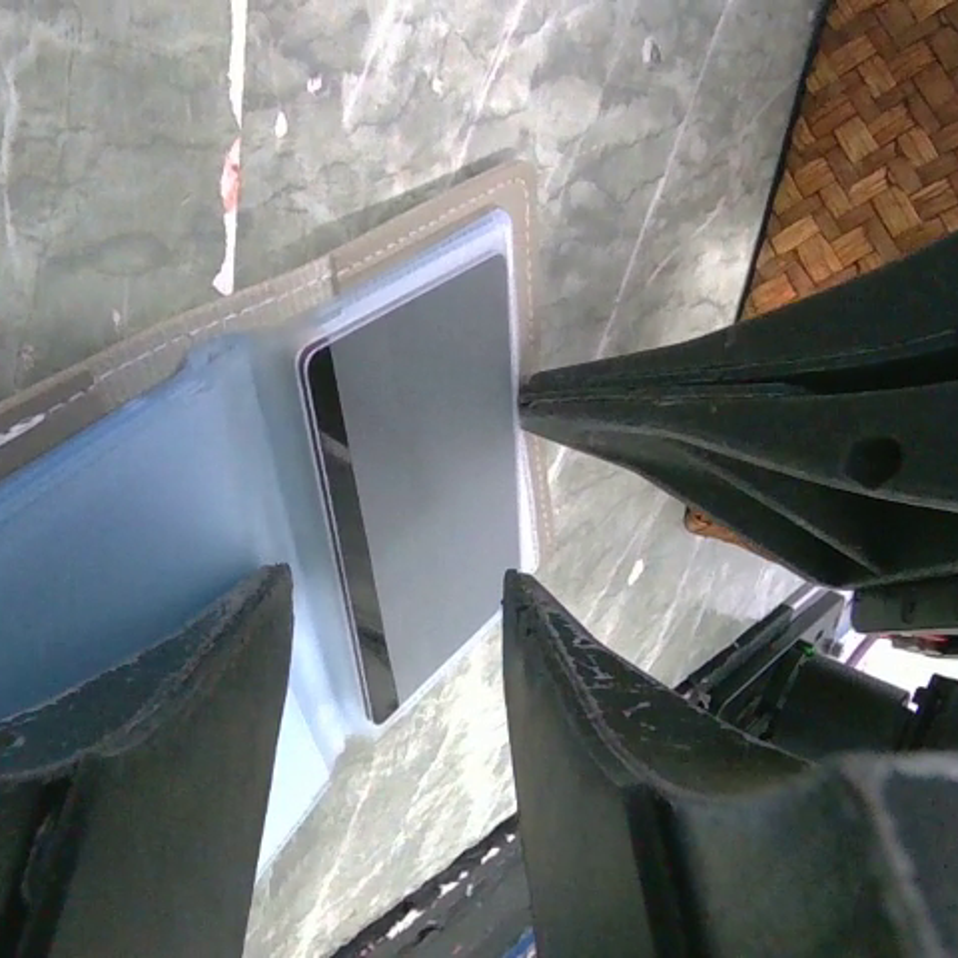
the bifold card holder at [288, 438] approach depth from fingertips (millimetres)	13
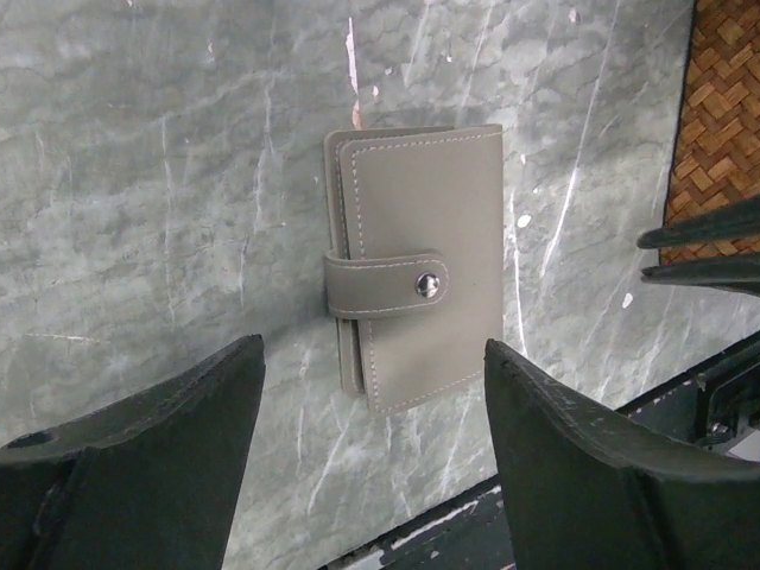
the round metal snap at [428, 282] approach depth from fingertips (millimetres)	38
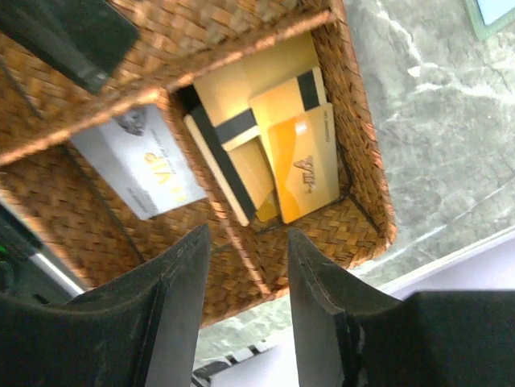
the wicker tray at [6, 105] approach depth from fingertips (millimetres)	90
